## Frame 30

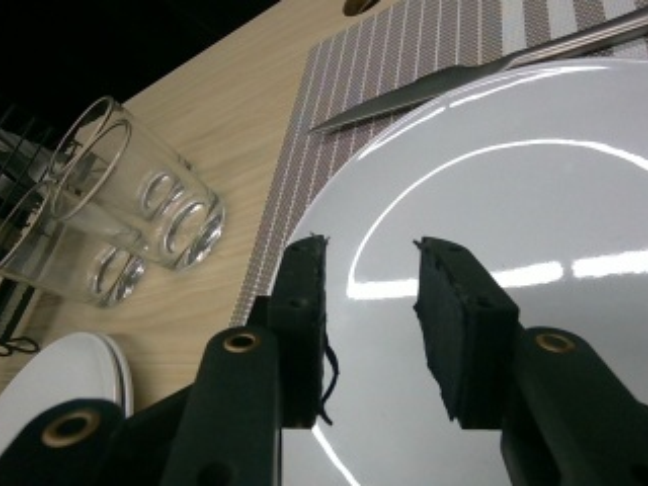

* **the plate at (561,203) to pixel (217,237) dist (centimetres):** 21
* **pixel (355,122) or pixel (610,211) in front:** pixel (610,211)
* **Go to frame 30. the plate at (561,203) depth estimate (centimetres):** 16
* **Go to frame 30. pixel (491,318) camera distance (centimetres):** 7
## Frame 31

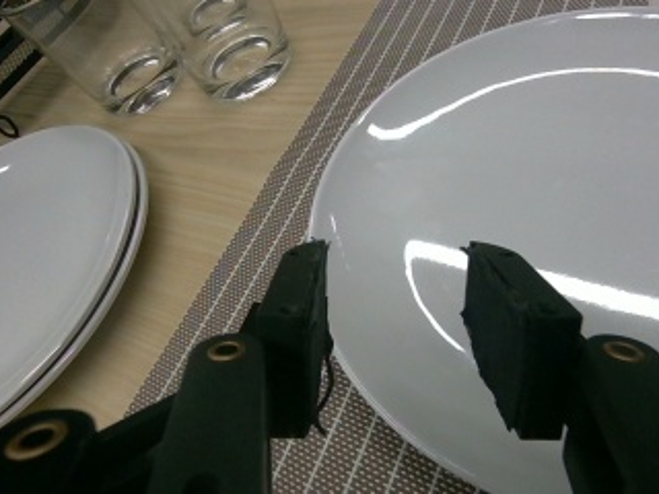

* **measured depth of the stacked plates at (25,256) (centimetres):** 27
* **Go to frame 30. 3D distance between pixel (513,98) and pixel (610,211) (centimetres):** 7
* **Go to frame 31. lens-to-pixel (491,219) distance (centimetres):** 17
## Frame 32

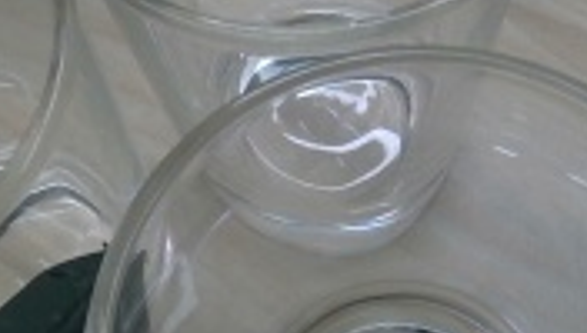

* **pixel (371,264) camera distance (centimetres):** 16
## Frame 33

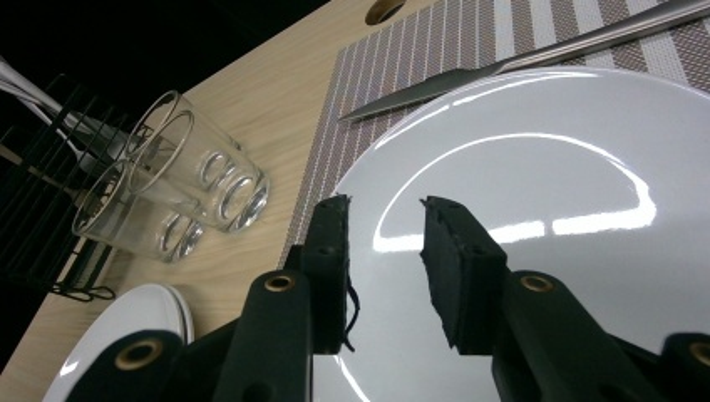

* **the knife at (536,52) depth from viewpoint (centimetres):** 21
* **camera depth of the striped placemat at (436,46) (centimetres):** 27
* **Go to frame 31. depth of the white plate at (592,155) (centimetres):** 17
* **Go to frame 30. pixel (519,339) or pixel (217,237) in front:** pixel (519,339)
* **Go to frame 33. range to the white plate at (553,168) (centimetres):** 17
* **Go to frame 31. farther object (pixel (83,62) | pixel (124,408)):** pixel (83,62)
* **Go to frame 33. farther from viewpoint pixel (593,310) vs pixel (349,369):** pixel (349,369)
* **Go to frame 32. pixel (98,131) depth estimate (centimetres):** 18
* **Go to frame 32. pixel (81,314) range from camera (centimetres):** 8
